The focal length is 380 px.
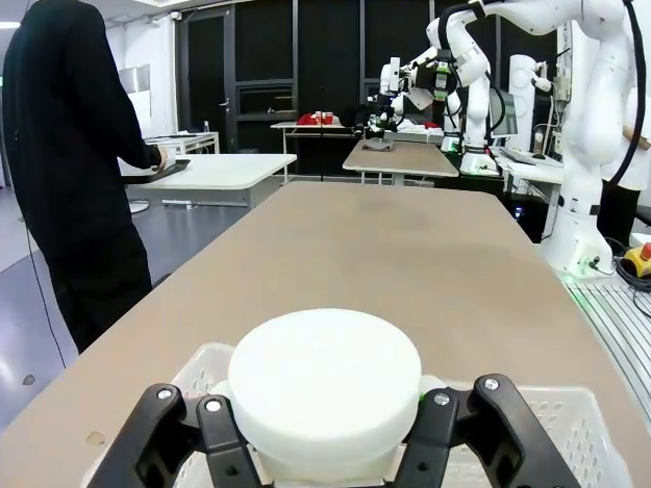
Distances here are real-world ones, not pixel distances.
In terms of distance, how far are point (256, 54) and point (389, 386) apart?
17.163ft

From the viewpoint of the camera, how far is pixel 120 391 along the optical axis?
0.30 metres

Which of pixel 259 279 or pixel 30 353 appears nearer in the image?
pixel 259 279

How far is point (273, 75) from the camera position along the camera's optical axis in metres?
4.61

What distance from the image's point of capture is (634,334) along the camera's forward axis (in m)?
0.57

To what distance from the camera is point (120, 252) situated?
3.030ft

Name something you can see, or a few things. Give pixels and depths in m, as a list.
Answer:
- white cap (323, 380): 0.090 m

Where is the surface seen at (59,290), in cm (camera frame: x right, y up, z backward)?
(-78.5, -13.5, -91.4)

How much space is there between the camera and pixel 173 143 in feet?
11.65

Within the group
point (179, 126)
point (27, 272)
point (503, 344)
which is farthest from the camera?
point (179, 126)

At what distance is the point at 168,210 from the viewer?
12.866ft

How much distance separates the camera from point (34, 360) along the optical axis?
1472mm

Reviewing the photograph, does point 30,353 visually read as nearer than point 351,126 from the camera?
Yes

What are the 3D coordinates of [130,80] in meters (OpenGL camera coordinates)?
(-2.867, 2.420, -4.684)

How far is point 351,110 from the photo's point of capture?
4260 millimetres

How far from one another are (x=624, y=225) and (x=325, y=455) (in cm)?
272.8

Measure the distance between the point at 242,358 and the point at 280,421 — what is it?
0.03 metres

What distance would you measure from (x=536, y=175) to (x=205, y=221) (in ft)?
9.55
